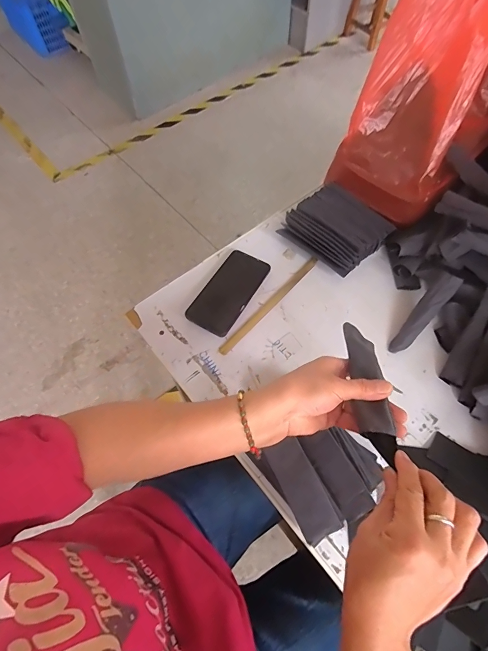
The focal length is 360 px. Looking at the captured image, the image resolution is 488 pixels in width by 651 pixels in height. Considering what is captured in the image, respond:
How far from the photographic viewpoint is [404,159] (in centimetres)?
59.2

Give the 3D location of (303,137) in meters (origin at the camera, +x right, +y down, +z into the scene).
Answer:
(0.378, -1.187, 2.278)

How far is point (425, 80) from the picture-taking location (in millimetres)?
549

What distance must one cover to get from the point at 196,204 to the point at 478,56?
4.804ft

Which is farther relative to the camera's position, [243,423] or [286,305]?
[286,305]

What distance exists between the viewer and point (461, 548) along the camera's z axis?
0.273 meters

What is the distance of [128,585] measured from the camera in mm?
290

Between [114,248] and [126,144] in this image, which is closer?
[114,248]

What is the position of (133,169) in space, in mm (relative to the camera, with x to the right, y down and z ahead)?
(-590, -836, 1926)

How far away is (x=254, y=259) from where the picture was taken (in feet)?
2.109

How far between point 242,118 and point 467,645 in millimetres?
2475

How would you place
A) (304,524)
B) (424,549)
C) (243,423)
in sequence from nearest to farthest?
(424,549)
(243,423)
(304,524)

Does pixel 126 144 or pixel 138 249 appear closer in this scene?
pixel 138 249

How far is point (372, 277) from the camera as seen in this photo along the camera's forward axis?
0.635 metres

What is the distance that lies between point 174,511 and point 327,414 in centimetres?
29.1

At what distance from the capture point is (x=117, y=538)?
40.2 centimetres

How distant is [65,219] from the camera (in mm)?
1799

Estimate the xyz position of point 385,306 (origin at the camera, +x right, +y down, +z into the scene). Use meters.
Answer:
(0.241, -0.033, 0.612)

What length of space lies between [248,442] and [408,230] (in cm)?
48.7

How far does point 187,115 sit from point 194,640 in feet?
7.889

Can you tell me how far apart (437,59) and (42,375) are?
145.7 cm

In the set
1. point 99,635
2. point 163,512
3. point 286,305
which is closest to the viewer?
point 99,635

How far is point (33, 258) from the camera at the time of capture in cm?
165.4
